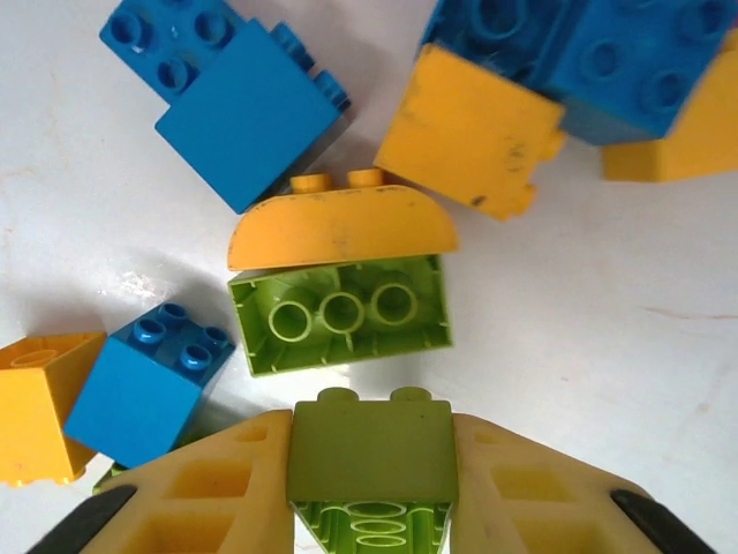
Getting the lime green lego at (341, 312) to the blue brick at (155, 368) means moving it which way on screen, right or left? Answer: Left
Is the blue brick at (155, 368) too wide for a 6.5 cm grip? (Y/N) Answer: N
